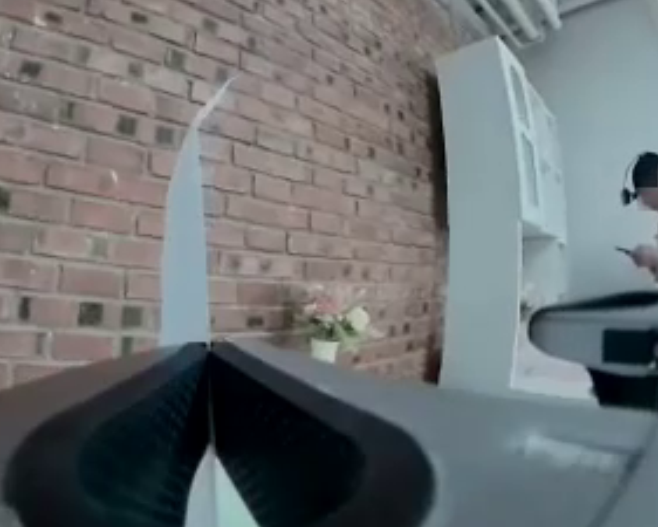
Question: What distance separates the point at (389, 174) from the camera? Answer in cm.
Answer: Around 111.2 centimeters

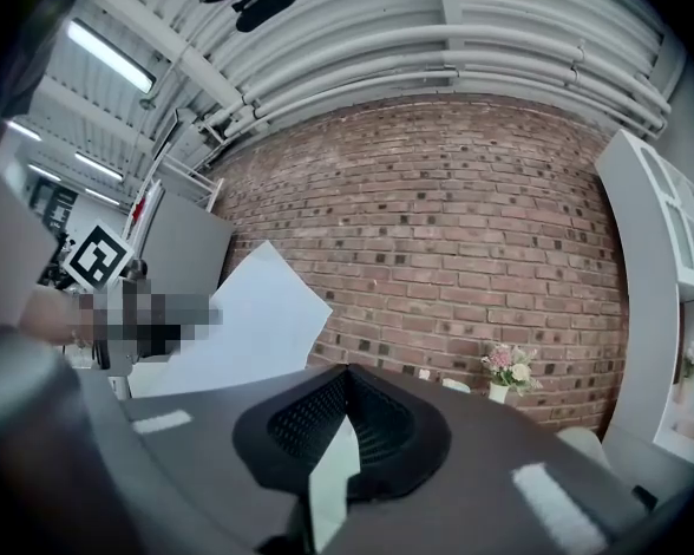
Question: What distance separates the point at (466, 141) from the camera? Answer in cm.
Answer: Around 63.7 centimeters

